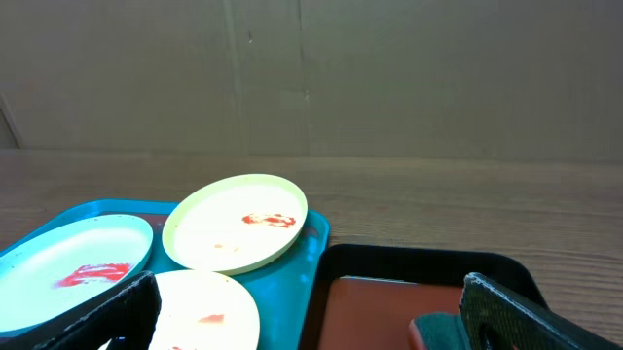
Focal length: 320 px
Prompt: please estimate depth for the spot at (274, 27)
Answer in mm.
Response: Approximately 569 millimetres

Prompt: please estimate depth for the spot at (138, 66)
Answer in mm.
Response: Approximately 668 millimetres

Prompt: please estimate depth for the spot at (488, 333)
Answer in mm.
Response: Approximately 82 millimetres

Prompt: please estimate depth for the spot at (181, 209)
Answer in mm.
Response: Approximately 436 millimetres

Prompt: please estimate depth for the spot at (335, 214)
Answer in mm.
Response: Approximately 451 millimetres

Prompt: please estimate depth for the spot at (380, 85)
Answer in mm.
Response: Approximately 566 millimetres

